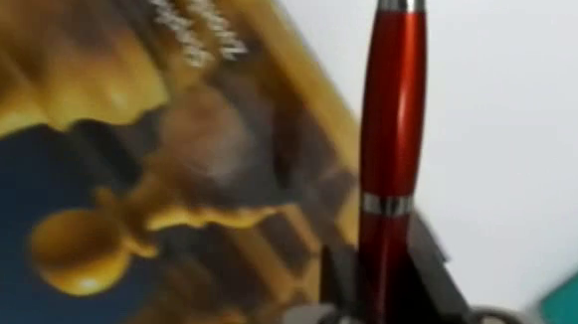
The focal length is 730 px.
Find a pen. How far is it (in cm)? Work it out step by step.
Location: (396, 93)
Endpoints: (362, 122), (423, 128)
Size in pixels = sqrt((423 - 362)**2 + (128 - 122)**2) = 61 px
Actual size ~ 1.3 cm
Depth = focal length * actual size / size in pixels = 730 * 1.3 / 61 = 15.6 cm
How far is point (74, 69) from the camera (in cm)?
23.1
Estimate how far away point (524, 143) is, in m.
0.299
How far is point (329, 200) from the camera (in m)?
0.258
